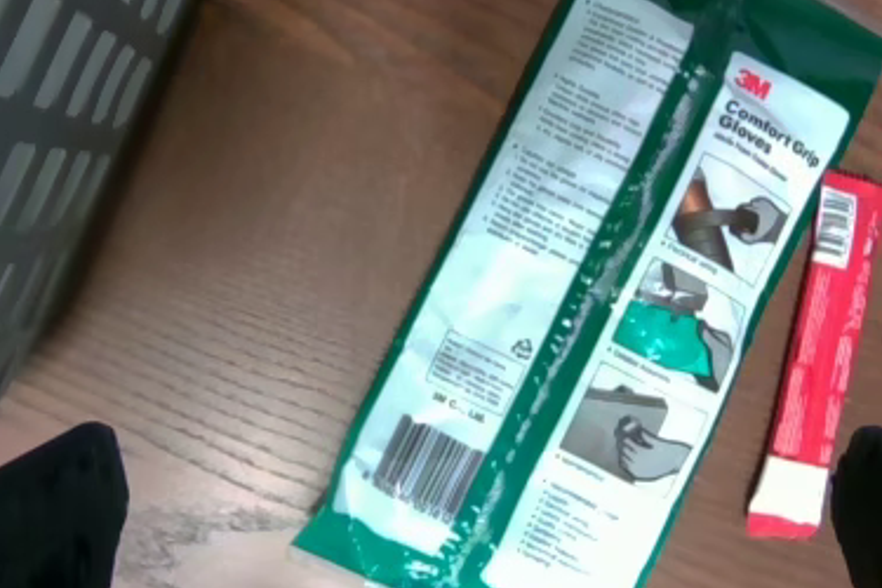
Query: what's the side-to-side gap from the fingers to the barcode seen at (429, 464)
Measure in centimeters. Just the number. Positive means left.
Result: +1.7
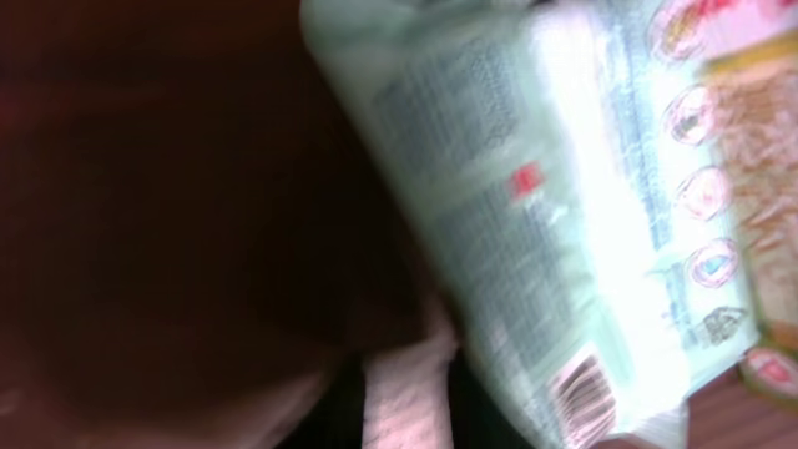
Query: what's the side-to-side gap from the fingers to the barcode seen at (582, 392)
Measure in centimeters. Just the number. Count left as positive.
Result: -4.2
